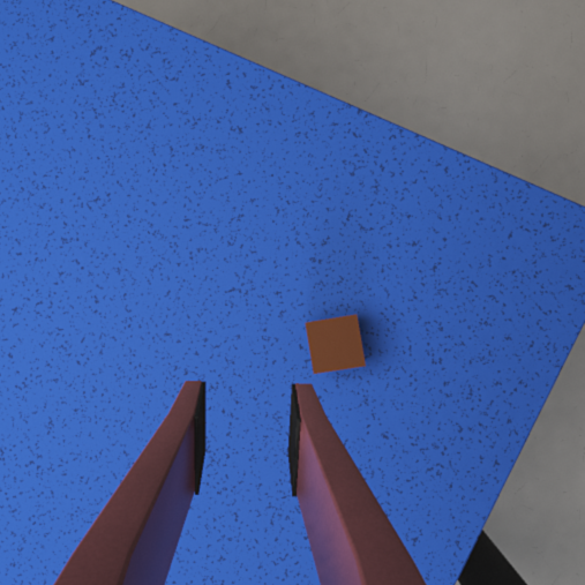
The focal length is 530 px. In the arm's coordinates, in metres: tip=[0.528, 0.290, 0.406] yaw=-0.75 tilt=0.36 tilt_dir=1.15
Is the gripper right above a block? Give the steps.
Block: at (335, 344)
Spot straight below the gripper: (292, 353)
Gap right in the picture ≈ 0.037 m
Gap up in the picture ≈ 0.011 m
Picture right, in the arm's axes = (cos(yaw), sin(yaw)) = (cos(-0.75), sin(-0.75)) = (0.732, -0.682)
Picture up, in the arm's axes = (-sin(yaw), cos(yaw)) = (0.682, 0.732)
Move = gap right × picture right + gap up × picture up = 0.037 × (0.732, -0.682) + 0.011 × (0.682, 0.732) = (0.035, -0.017) m
New position = tip + move = (0.528, 0.290) + (0.035, -0.017) = (0.563, 0.273) m
Distance to move = √(0.035² + (-0.017)²) = 0.039 m
Lined up (within 0.02 m)? 0.039 ≥ 0.02, so no
